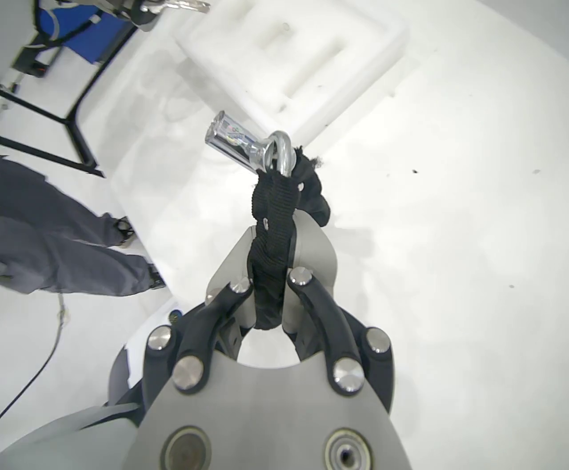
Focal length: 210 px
how far away is point (403, 185) from point (310, 61)
(a) 31.3 inches (b) 15.5 inches (c) 7.7 inches
(c) 7.7 inches
Find which of point (142, 176) and point (282, 362) lies farther from the camera.
(a) point (282, 362) (b) point (142, 176)
(b) point (142, 176)
Of point (333, 430) and point (403, 185), which sits deeper in the scene?
(a) point (333, 430) (b) point (403, 185)
(b) point (403, 185)
Is point (389, 237) less than 21 inches away from where the picture was taken?
(a) No (b) Yes
(b) Yes
What distance is point (326, 369) from the camera at?
(a) 0.5 inches (b) 2.4 inches (c) 1.1 inches
(b) 2.4 inches
Please report the distance between the lens and point (310, 61).
(a) 44.6 inches (b) 92.7 inches (c) 10.3 inches (d) 21.5 inches
(c) 10.3 inches
